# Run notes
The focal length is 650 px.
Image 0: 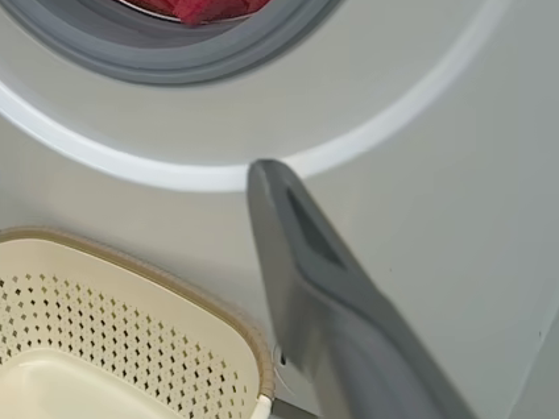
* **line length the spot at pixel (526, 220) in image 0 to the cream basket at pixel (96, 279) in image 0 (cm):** 30.5
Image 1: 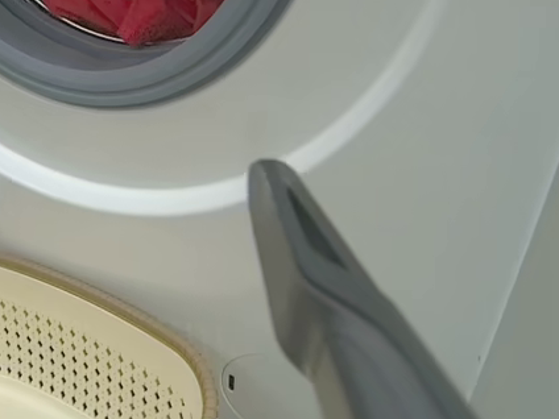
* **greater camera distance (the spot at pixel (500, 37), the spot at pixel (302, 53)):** spot at pixel (302, 53)
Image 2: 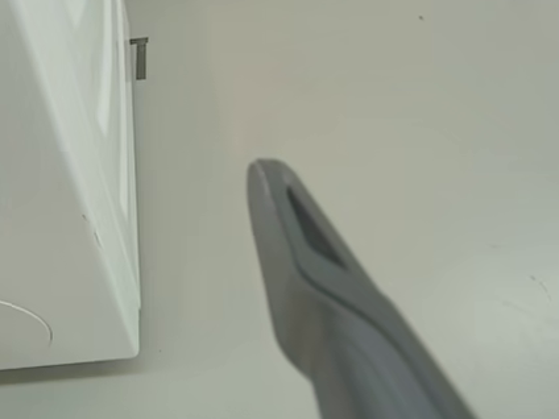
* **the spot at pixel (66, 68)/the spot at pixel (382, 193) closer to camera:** spot at pixel (66, 68)
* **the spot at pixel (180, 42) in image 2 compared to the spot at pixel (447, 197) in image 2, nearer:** spot at pixel (447, 197) in image 2
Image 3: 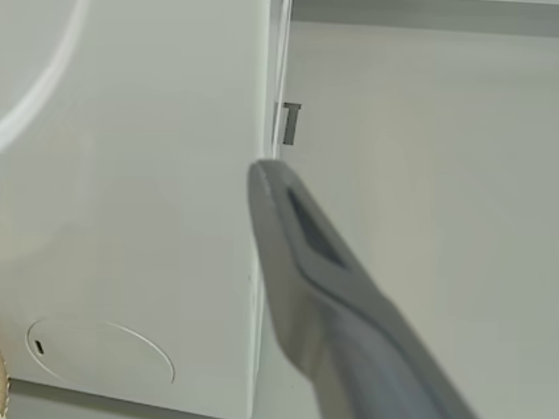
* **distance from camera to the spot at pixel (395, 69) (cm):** 84.8
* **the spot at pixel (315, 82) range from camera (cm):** 81.7
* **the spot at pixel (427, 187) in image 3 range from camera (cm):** 70.9
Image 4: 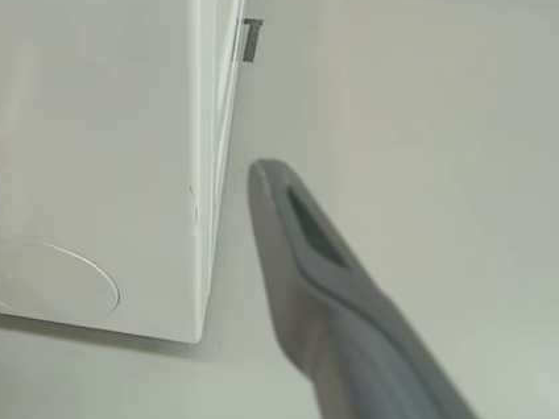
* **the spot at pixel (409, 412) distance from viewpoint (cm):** 7.1
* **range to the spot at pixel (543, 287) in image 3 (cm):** 63.6
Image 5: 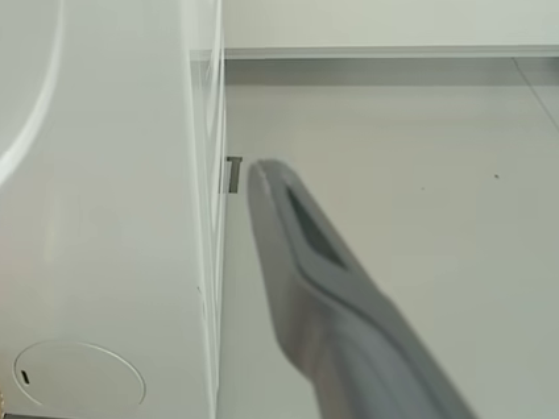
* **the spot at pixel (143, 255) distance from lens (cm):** 41.2
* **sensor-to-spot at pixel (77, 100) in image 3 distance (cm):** 27.8
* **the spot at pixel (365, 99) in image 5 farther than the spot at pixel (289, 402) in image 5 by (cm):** 39.4
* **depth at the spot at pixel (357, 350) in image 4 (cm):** 7.8
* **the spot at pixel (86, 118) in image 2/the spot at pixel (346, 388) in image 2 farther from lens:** spot at pixel (86, 118) in image 2
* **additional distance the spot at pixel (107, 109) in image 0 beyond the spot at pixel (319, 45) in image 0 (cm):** 8.0
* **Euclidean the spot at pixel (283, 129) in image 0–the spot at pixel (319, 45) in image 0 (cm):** 6.2
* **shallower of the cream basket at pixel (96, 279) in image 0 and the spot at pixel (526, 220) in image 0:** spot at pixel (526, 220) in image 0
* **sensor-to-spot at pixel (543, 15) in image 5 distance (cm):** 94.3
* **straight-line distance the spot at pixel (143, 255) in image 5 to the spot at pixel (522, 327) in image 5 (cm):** 41.8
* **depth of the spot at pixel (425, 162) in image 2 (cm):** 62.0
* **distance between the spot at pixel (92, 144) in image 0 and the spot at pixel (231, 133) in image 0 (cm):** 11.5
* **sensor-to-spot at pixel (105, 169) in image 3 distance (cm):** 30.9
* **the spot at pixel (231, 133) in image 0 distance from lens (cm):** 42.7
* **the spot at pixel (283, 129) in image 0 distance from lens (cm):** 41.2
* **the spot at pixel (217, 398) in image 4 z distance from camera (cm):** 45.5
